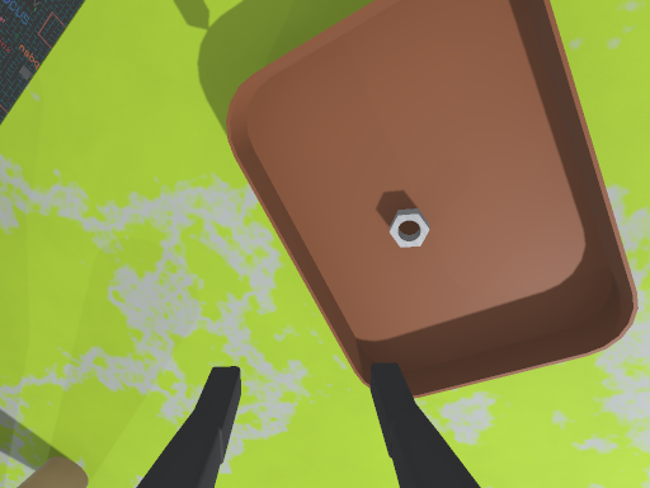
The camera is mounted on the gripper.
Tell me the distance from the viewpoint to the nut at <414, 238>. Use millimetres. Roughly 232 millimetres.
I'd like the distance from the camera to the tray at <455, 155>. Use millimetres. Roughly 218 millimetres.
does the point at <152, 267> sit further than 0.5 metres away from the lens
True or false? False.
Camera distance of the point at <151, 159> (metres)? Roughly 0.255 metres.
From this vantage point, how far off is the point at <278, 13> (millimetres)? Roughly 210 millimetres.
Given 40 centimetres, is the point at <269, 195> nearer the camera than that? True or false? True.
